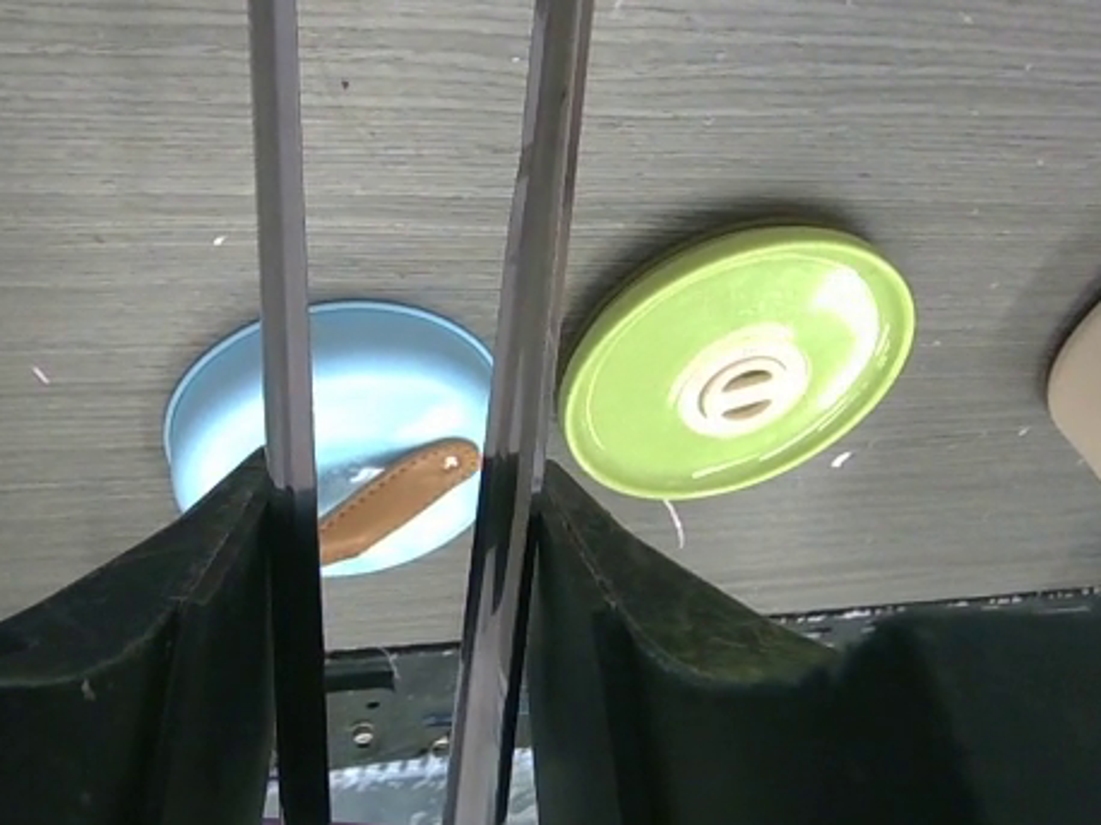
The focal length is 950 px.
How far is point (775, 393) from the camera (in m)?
0.312
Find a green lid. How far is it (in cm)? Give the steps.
Location: (758, 342)
Endpoints: (566, 433), (906, 287)
Size in pixels = √((906 - 566)² + (433 - 287)²) = 370 px
Physical size ≈ 11.2 cm
Depth = focal length × physical size / size in pixels = 950 × 11.2 / 370 = 28.8 cm
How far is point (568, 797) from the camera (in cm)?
9.7
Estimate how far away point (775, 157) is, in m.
0.260
